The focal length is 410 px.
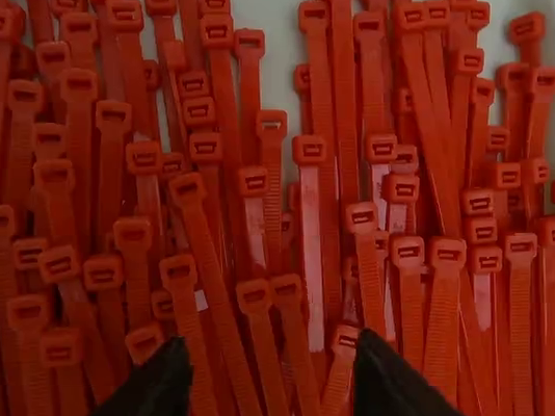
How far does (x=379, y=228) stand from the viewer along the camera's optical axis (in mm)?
122

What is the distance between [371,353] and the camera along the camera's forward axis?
0.080m

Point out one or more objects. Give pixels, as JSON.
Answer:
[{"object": "red cable ties", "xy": [319, 192]}]

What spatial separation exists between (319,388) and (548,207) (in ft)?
0.301

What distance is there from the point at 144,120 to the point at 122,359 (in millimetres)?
66

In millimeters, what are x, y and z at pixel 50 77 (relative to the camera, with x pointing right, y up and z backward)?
(-63, 36, -110)

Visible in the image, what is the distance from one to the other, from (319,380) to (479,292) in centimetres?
5.6

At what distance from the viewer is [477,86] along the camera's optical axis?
130mm

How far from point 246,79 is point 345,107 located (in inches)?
1.22

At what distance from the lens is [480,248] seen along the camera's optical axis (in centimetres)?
12.3

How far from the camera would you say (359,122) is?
126mm

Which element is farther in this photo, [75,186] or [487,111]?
[487,111]

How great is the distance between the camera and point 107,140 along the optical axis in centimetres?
10.9

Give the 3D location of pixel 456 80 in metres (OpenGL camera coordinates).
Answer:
(0.057, 0.040, -0.128)

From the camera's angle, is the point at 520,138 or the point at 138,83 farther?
the point at 520,138

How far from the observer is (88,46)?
0.365 feet

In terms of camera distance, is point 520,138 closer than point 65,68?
No

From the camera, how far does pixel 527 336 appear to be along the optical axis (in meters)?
0.129
